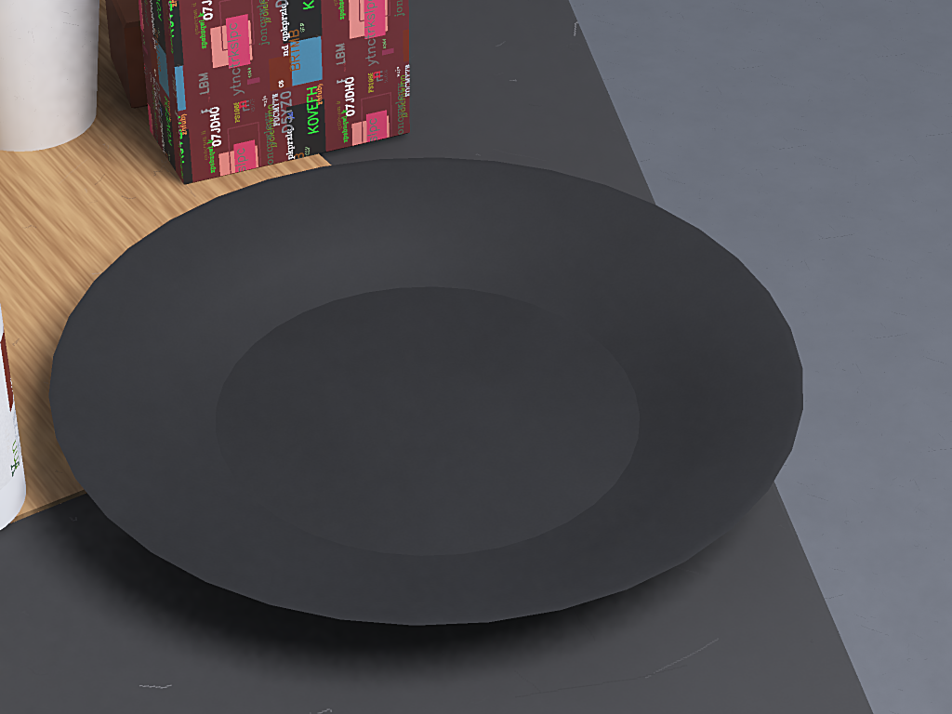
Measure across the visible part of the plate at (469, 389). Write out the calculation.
Real size ≈ 24.0 cm
Opposite edges: (51, 406), (801, 376)
Apparent size = √((801 - 51)² + (406 - 376)²) = 751 px
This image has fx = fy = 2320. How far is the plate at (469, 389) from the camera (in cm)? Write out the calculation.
Distance = focal length × real size / apparent size = 2320 × 24.0 / 751 = 74.1 cm
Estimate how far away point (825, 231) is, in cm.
244.7
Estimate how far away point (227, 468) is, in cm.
73.9
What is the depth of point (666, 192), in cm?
250.2
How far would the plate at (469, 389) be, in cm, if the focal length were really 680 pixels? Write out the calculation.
Distance = focal length × real size / apparent size = 680 × 24.0 / 751 = 21.7 cm
